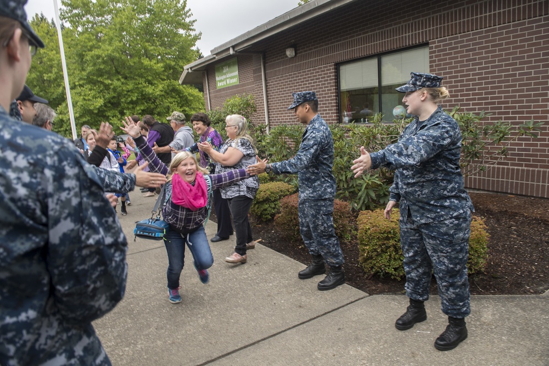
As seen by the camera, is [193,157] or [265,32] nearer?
[193,157]

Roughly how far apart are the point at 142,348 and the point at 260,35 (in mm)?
8391

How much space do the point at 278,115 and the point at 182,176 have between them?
7775 mm

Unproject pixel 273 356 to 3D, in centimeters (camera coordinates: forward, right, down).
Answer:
(298, -1, 130)

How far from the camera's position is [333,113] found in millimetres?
9258

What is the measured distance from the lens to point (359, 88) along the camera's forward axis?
28.3 ft

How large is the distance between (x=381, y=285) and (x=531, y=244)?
1.87 metres

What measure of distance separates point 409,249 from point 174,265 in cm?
217

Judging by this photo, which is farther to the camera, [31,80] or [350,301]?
[31,80]

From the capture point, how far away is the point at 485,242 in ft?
12.1

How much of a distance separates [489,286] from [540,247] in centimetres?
107

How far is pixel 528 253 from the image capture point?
167 inches

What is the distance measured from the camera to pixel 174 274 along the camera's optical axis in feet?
12.7

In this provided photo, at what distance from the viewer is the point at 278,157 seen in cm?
783

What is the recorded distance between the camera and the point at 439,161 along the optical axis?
112 inches

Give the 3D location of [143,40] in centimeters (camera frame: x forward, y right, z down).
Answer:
(2008, -661, -719)

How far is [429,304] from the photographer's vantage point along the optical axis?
355 centimetres

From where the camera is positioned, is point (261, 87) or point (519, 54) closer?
point (519, 54)

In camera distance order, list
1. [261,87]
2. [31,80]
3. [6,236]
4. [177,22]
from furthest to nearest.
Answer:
[31,80]
[177,22]
[261,87]
[6,236]

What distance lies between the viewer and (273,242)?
569 cm

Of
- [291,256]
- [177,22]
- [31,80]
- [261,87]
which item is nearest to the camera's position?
[291,256]

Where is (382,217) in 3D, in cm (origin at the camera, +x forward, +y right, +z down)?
(418, 113, 36)

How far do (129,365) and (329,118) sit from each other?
737 centimetres
